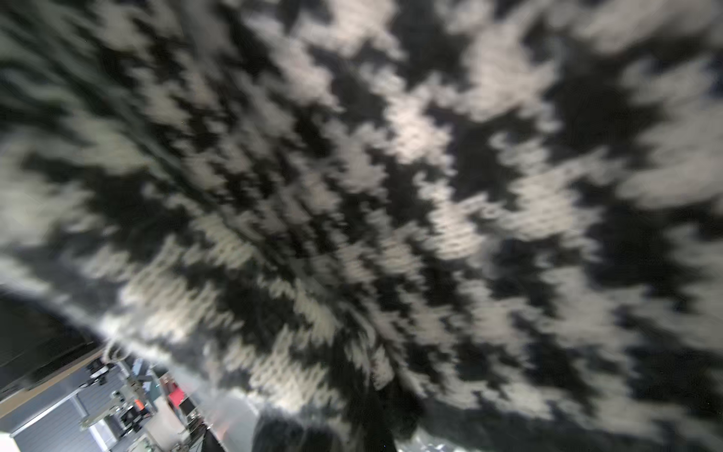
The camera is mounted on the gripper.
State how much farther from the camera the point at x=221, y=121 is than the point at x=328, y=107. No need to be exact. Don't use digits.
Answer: two centimetres
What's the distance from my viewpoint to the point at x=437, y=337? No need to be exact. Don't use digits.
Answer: nine centimetres
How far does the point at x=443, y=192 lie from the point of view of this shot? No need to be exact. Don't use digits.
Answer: seven centimetres
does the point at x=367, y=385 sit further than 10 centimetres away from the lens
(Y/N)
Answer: N
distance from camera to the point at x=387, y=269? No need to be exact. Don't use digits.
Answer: nine centimetres
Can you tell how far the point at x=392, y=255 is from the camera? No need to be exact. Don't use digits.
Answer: eight centimetres
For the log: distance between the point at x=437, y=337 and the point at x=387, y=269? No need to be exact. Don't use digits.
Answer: three centimetres
